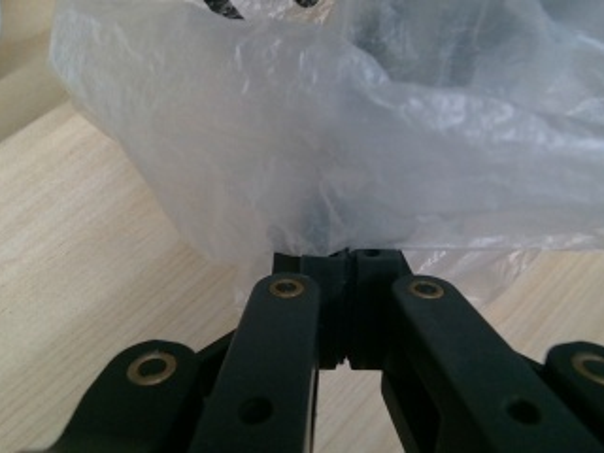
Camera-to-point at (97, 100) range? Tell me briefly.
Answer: Somewhere near 0.12 m.
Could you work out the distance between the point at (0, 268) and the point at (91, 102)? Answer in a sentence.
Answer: That's roughly 0.06 m.
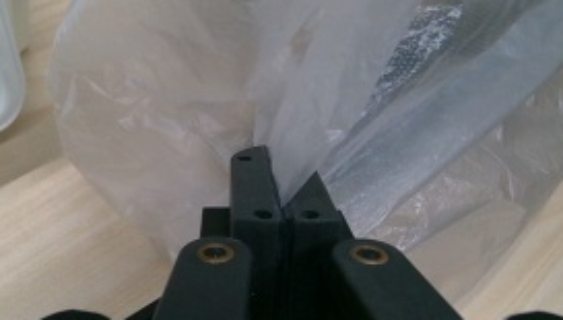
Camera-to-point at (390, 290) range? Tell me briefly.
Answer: Somewhere near 0.07 m.
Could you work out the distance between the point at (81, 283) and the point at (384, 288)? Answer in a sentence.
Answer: That's roughly 0.13 m.
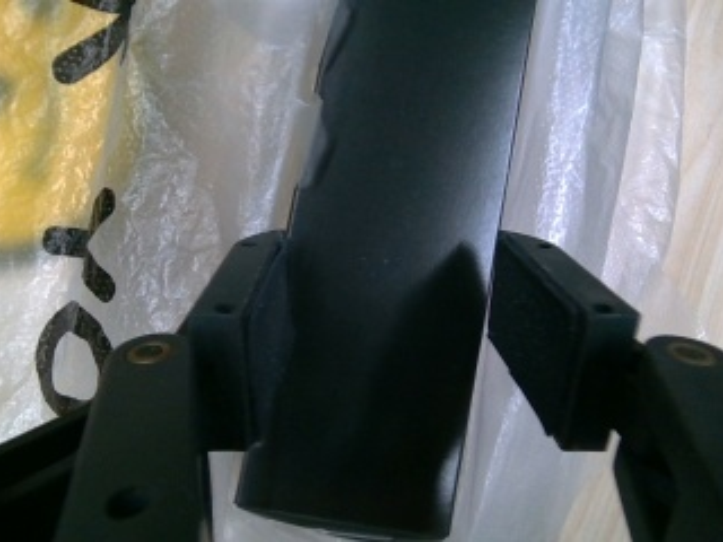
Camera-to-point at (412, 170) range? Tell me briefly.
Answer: Somewhere near 0.10 m.
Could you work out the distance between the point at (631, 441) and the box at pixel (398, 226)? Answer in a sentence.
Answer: That's roughly 0.05 m.
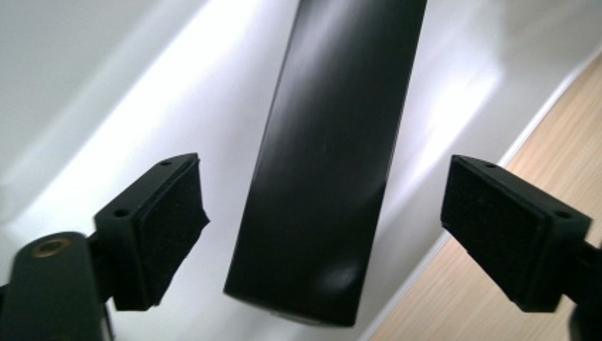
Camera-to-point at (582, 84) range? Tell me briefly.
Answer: Somewhere near 0.17 m.
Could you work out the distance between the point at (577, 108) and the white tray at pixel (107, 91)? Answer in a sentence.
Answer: That's roughly 0.26 m.
